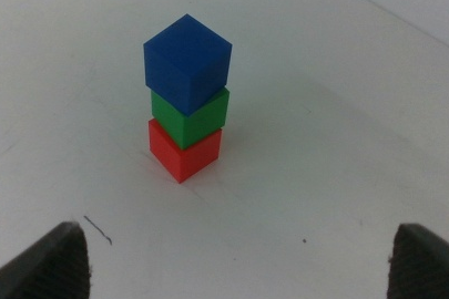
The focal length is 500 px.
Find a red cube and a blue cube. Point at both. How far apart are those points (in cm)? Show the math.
Red cube: pixel (184, 162), depth: about 46.9 cm
Blue cube: pixel (186, 51), depth: about 38.3 cm
Gap across the image: about 9.2 cm
Depth gap = 46.9 - 38.3 = 8.6 cm
Straight-line distance = sqrt(gap across the image^2 + depth gap^2) = sqrt(9.2^2 + 8.6^2) = 12.6 cm
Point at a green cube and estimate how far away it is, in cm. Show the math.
Pixel: (189, 129)
Edge pixels: (156, 120), (225, 117)
Span in pixels = sqrt((225 - 156)^2 + (120 - 117)^2) = 69 px
Actual span: about 6.2 cm
Depth = focal length * actual span / span in pixels = 500 * 6.2 / 69 = 44.9 cm
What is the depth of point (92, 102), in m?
0.537
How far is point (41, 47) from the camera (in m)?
0.575
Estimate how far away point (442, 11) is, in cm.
62.6
